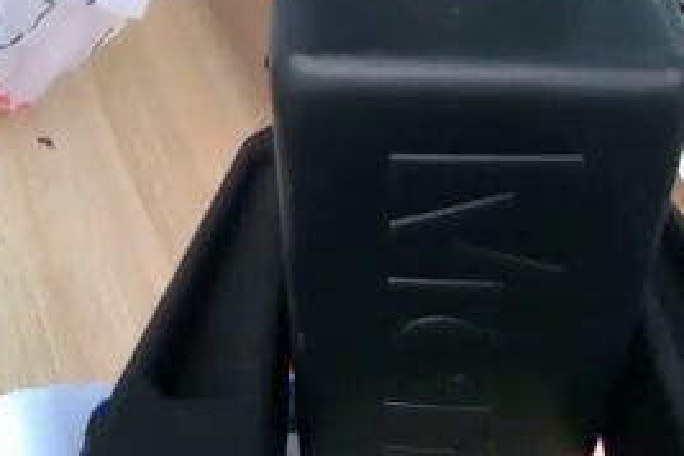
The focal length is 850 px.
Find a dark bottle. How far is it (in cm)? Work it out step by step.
Pixel: (488, 55)
Edge pixels: (279, 158), (678, 162)
Apparent size = √((678 - 279)² + (162 - 158)²) = 399 px
Real size ≈ 3.1 cm
Distance from the camera = focal length · real size / apparent size = 850 · 3.1 / 399 = 6.6 cm
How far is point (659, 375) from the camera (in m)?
0.079
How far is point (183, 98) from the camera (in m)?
0.386
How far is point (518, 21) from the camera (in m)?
0.066
